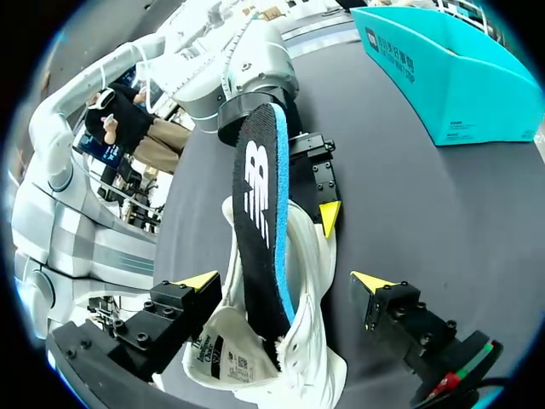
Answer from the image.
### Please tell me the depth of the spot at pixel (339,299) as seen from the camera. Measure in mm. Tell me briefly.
Looks like 174 millimeters.

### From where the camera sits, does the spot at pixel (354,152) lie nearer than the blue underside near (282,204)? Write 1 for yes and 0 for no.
0

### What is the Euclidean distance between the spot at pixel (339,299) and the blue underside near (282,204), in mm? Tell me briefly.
147 millimeters or so.

